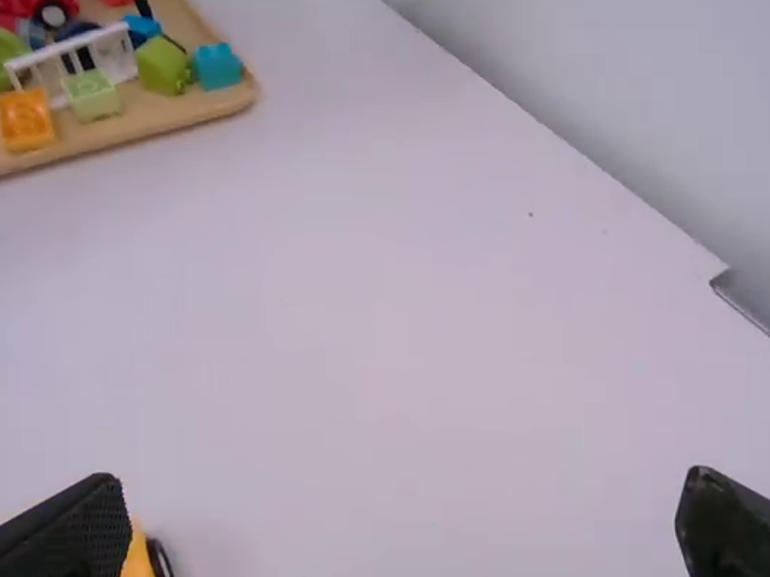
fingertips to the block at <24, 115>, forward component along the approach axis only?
34.3 cm
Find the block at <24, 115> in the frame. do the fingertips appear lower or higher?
lower
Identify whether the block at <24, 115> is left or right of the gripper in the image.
left
